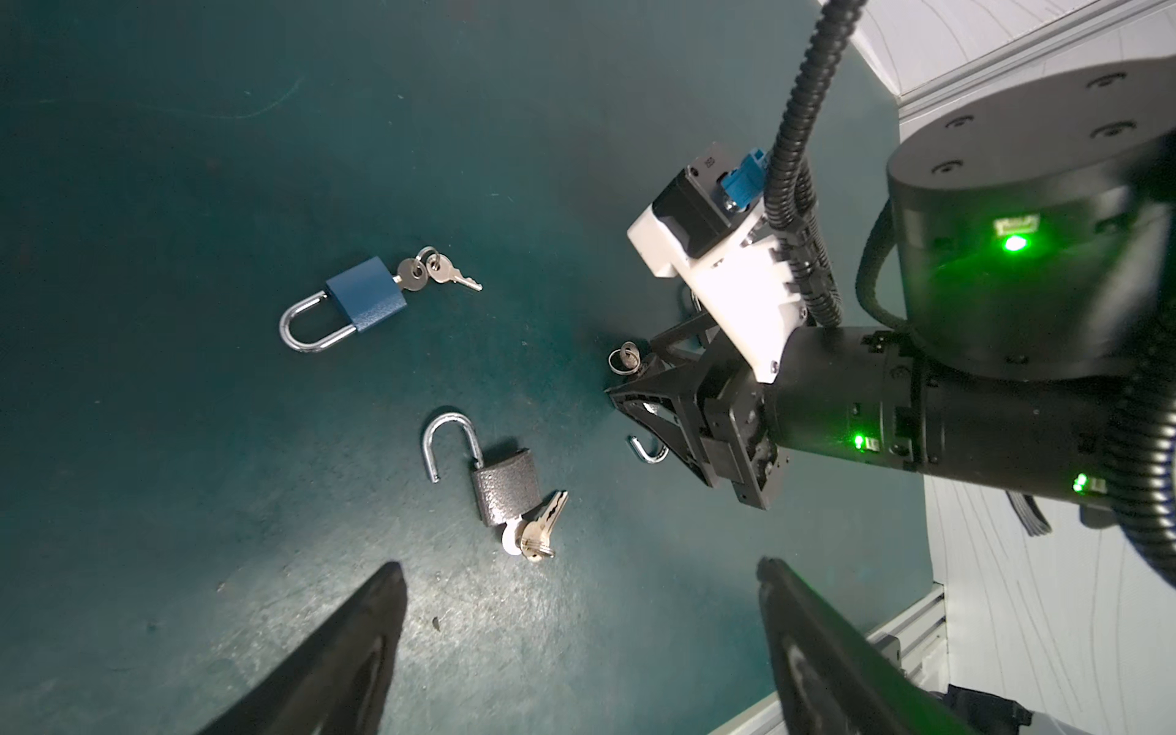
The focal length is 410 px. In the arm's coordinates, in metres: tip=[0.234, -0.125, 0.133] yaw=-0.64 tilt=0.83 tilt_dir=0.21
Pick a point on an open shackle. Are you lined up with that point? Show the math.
Open shackle: at (473, 438)
Going straight down, the gripper lands at: (418, 495)
Offset right in the image ≈ 0.024 m
Offset up in the image ≈ 0.024 m
Image right, in the arm's axes = (cos(yaw), sin(yaw)) = (cos(-0.64), sin(-0.64)) = (0.802, -0.597)
Image up, in the arm's axes = (-sin(yaw), cos(yaw)) = (0.597, 0.802)
Move = offset right · image right + offset up · image up = 0.024 · (0.802, -0.597) + 0.024 · (0.597, 0.802) = (0.034, 0.005) m
Target = tip + move = (0.234, -0.125) + (0.034, 0.005) = (0.268, -0.120) m
Length of the move = √(0.034² + 0.005²) = 0.034 m
Lined up (within 0.02 m)? 0.034 ≥ 0.02, so no
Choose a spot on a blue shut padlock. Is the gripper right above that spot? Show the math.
Blue shut padlock: at (366, 302)
Going straight down, the gripper lands at: (418, 495)
Offset right in the image ≈ -0.029 m
Offset up in the image ≈ 0.082 m
Image right, in the arm's axes = (cos(yaw), sin(yaw)) = (cos(-0.64), sin(-0.64)) = (0.802, -0.597)
Image up, in the arm's axes = (-sin(yaw), cos(yaw)) = (0.597, 0.802)
Move = offset right · image right + offset up · image up = -0.029 · (0.802, -0.597) + 0.082 · (0.597, 0.802) = (0.026, 0.083) m
Target = tip + move = (0.234, -0.125) + (0.026, 0.083) = (0.260, -0.042) m
Length of the move = √(0.026² + 0.083²) = 0.087 m
Lined up (within 0.02 m)? 0.087 ≥ 0.02, so no
